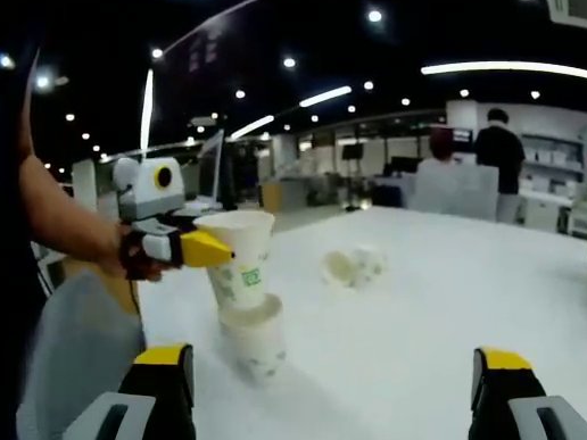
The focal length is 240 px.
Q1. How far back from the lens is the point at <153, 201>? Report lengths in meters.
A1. 0.237 meters.

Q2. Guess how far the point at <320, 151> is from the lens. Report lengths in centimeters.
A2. 573.0 centimeters.

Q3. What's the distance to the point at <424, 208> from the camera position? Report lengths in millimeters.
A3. 1097 millimeters.

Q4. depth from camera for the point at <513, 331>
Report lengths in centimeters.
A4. 21.6 centimeters.

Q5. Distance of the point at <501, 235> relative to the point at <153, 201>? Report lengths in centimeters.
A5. 96.6 centimeters.

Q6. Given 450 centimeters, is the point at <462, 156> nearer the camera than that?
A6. Yep.

